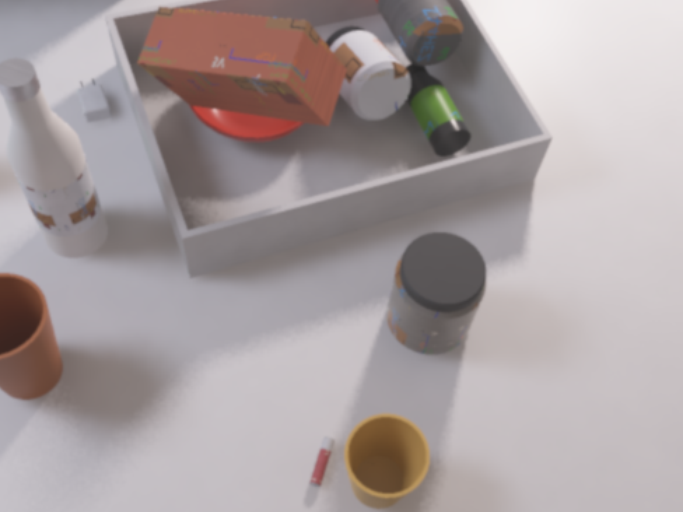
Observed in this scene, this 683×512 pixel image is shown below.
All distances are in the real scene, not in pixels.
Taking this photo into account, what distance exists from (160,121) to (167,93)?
0.136 ft

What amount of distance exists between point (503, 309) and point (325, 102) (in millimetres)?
277

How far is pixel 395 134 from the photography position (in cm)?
96.5

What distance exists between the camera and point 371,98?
3.002 feet

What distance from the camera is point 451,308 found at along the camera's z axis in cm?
74.4

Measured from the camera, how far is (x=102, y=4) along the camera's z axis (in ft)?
3.424

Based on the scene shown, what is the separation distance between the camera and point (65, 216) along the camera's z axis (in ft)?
2.622

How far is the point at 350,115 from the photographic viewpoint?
0.976 meters

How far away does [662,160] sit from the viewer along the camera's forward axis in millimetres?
976

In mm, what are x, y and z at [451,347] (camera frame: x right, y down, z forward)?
(108, 90, 818)

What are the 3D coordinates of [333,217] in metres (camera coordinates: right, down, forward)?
(-0.007, -0.039, 0.859)

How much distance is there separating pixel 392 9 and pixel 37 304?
0.495 metres

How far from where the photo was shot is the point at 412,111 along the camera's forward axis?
98.5 cm

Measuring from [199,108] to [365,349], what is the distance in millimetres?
331

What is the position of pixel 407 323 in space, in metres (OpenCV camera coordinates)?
(0.063, 0.064, 0.786)

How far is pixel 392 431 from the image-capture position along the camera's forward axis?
0.729 metres
